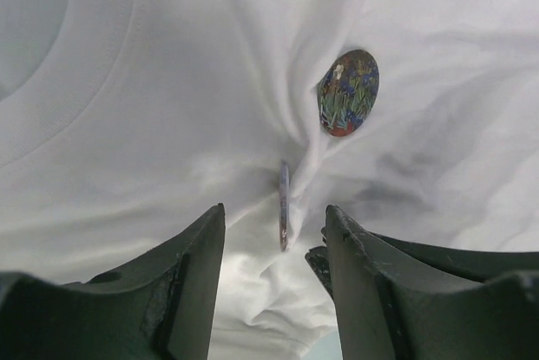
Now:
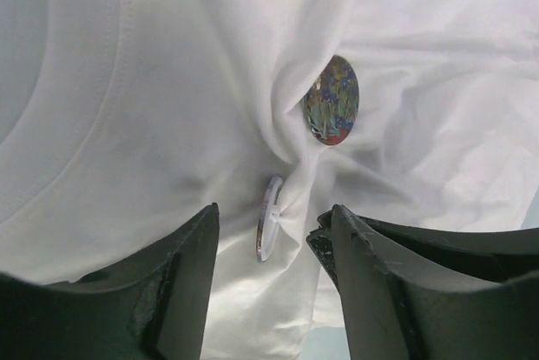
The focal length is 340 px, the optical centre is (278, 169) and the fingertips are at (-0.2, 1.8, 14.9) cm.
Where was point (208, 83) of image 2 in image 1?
[222, 54]
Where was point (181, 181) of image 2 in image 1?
[189, 150]
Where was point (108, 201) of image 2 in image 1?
[116, 157]
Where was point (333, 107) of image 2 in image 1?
[348, 100]
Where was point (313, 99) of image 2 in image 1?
[330, 87]
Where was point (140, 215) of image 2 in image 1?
[146, 177]
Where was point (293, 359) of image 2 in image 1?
[303, 346]
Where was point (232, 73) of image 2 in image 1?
[247, 45]
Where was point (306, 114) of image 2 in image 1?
[320, 100]
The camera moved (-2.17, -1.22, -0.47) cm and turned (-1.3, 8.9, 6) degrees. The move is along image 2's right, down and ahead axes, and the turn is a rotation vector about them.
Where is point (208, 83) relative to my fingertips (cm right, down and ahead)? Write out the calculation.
In image 1: (222, 54)
Lens distortion: small
Corrected for the turn = (222, 54) rotated by (1.3, -8.9, -6) degrees = (152, 50)
Shift in x = 152 - 208 = -56 px
Pixels from centre = 152 - 278 = -126 px
Depth = (focal length * move right - pixels from centre * move ahead) / shift = (340 * (-2.17) - (-126) * (-0.47)) / (-56) = (-737.8 - 59.22) / (-56) = -797.02 / (-56) = 14.2 cm
Right of the camera = (x - centre x) * depth / focal length = (208 - 278) * 14.2 / 340 = -2.9 cm
Down from the camera = (y - centre y) * depth / focal length = (83 - 169) * 14.2 / 340 = -3.6 cm
Offset = (right, down, depth) - fingertips = (-2.9, -3.6, 14.2) - (-0.2, 1.8, 14.9) = (-2.7, -5.4, -0.7) cm
Is that point where the fingertips would close? no
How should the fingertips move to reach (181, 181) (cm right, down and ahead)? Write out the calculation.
In image 1: (189, 150)
Lens distortion: small
Corrected for the turn = (189, 150) rotated by (1.3, -8.9, -6) degrees = (128, 154)
Shift in x = 128 - 181 = -53 px
Pixels from centre = 128 - 278 = -150 px
Depth = (focal length * move right - pixels from centre * move ahead) / shift = (340 * (-2.17) - (-150) * (-0.47)) / (-53) = (-737.8 - 70.5) / (-53) = -808.3 / (-53) = 15.3 cm
Right of the camera = (x - centre x) * depth / focal length = (181 - 278) * 15.3 / 340 = -4.4 cm
Down from the camera = (y - centre y) * depth / focal length = (181 - 169) * 15.3 / 340 = 0.5 cm
Offset = (right, down, depth) - fingertips = (-4.4, 0.5, 15.3) - (-0.2, 1.8, 14.9) = (-4.2, -1.3, 0.4) cm
Is that point where the fingertips would close? maybe
